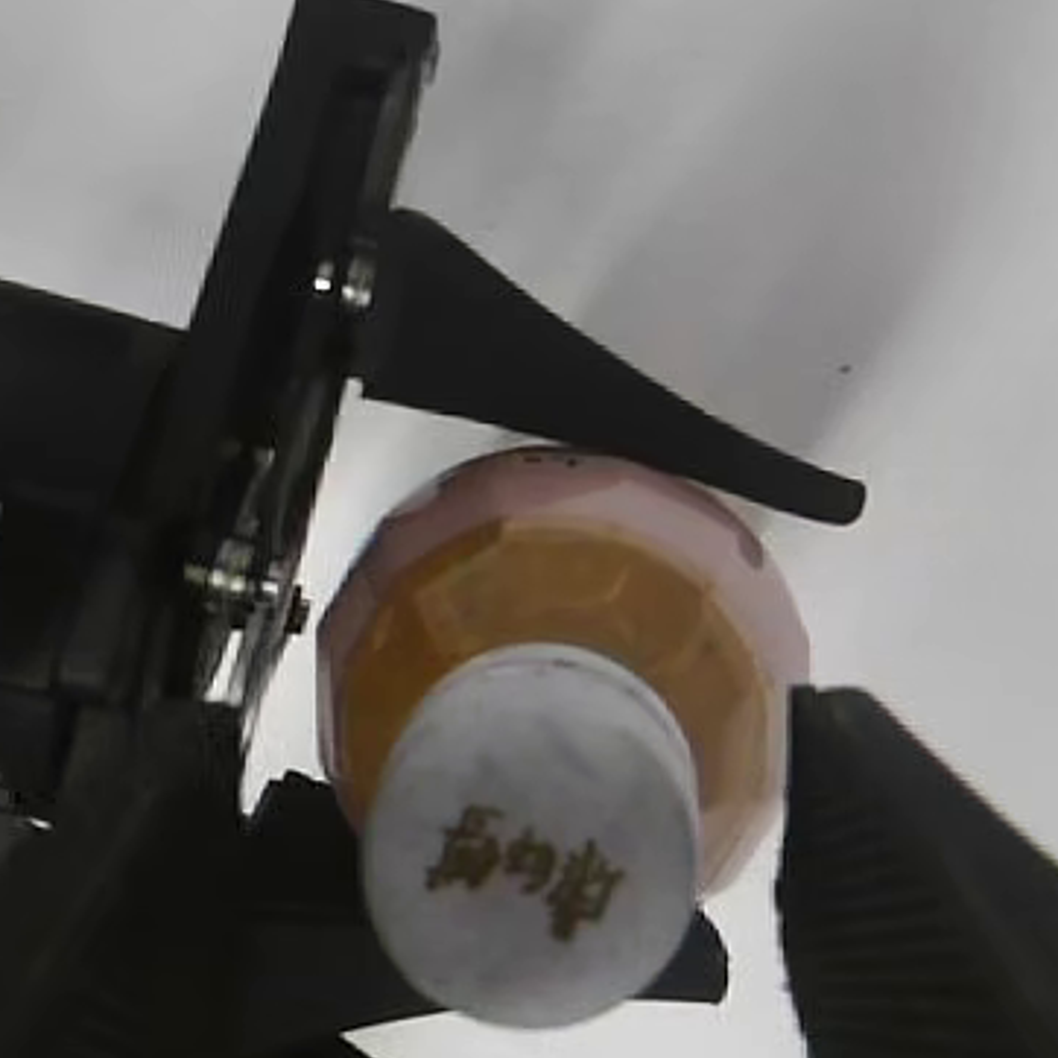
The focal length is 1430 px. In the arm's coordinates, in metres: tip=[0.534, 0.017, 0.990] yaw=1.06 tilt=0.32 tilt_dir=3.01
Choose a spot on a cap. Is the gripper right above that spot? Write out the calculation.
Cap: at (530, 840)
Going straight down, the gripper lands at: (516, 801)
Gap right in the picture ≈ 0.001 m
Gap up in the picture ≈ -0.003 m
Picture right, in the arm's axes = (cos(yaw), sin(yaw)) = (cos(1.06), sin(1.06)) = (0.489, 0.872)
Picture up, in the arm's axes = (-sin(yaw), cos(yaw)) = (-0.872, 0.489)
Move = gap right · picture right + gap up · picture up = 0.001 · (0.489, 0.872) + (-0.003) · (-0.872, 0.489) = (0.003, -0.001) m
New position = tip + move = (0.534, 0.017) + (0.003, -0.001) = (0.537, 0.016) m
Length of the move = √(0.003² + (-0.001)²) = 0.003 m
Lined up (within 0.02 m)? 0.003 < 0.02, so yes
